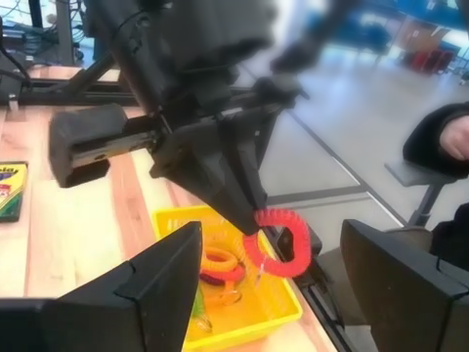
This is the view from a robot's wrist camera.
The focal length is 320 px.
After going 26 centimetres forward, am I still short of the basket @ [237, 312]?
No
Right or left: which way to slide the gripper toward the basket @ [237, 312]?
left
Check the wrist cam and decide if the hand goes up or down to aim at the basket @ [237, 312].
down
